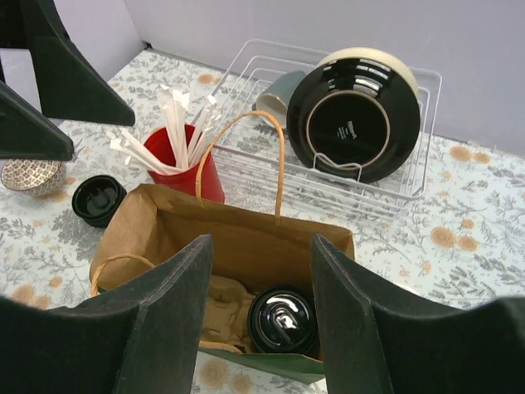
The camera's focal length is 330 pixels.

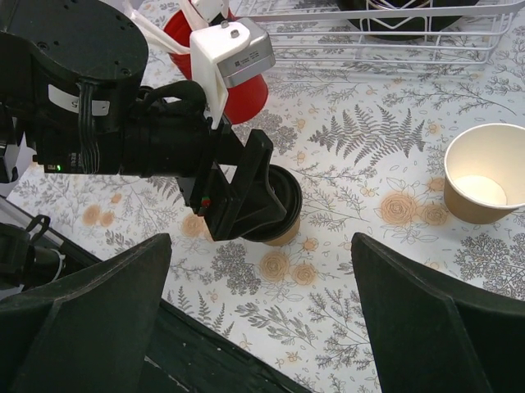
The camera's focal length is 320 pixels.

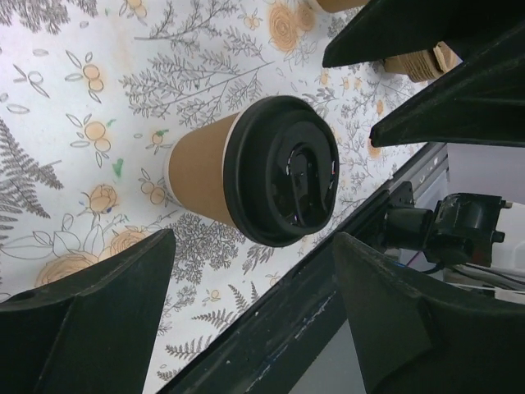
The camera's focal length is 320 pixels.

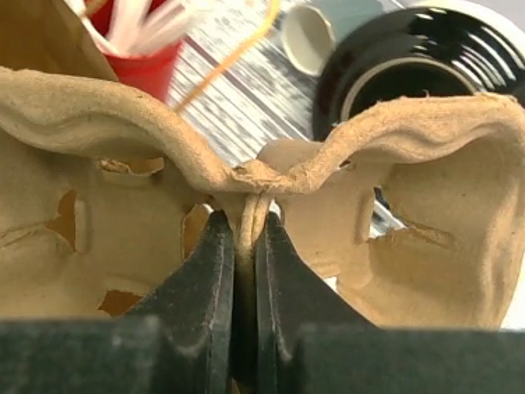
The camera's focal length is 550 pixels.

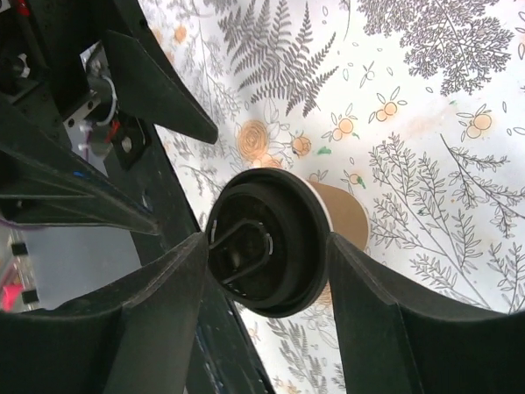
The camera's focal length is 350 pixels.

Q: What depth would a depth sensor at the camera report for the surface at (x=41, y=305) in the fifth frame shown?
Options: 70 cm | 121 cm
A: 70 cm
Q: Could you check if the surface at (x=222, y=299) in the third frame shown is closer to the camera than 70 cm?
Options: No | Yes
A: Yes
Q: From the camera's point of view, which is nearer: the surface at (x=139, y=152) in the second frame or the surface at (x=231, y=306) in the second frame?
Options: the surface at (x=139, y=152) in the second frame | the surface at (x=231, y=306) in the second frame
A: the surface at (x=139, y=152) in the second frame
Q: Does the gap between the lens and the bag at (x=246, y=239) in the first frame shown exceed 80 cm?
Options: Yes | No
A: No
